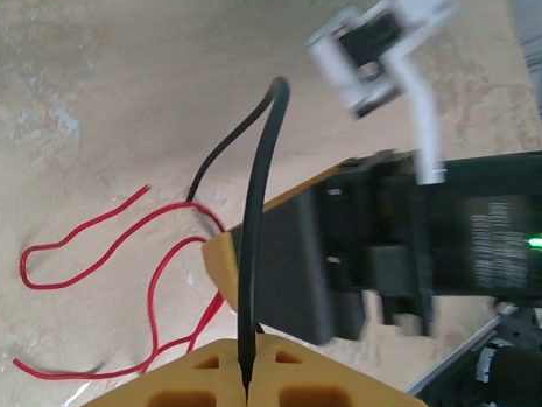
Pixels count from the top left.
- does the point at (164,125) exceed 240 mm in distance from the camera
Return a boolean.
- True
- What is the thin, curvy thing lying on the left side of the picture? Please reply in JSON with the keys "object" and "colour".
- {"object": "cord or cable", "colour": "red"}
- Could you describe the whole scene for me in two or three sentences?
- A robot gripper with yellow fingers is at the bottom of the view, with a black cable running up from between the fingertips and looping over. A second dark robot arm with a yellow-tipped gripper and a white bracket reaches in from the right, and a red cord lies in loose curves on the left. Everything is above or on a beige, mottled surface.
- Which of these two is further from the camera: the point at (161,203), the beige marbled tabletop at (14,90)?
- Probably the point at (161,203).
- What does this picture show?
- It shows two robot grippers with yellow parts working around a black cable and a red cord over a beige mottled surface.
